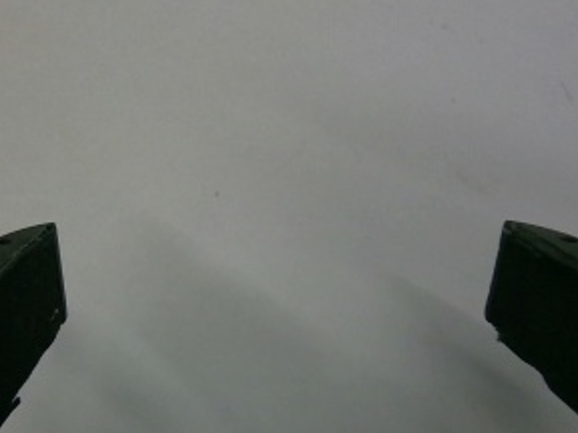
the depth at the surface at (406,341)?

About 11.8 cm from the camera.

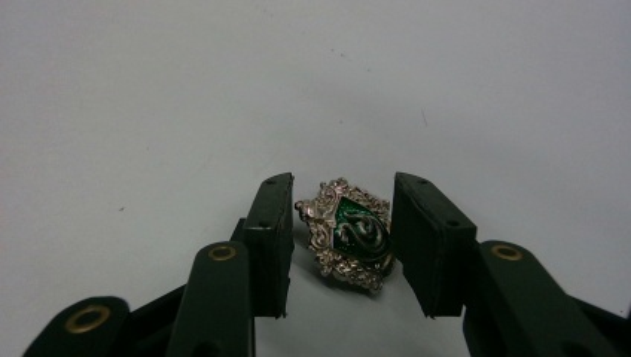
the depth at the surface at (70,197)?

About 11.1 cm from the camera.

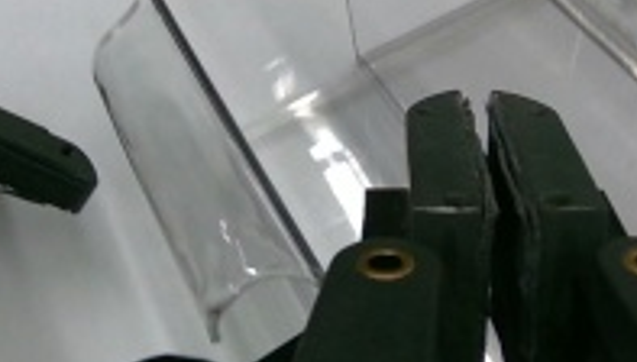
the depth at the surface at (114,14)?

About 28.6 cm from the camera.

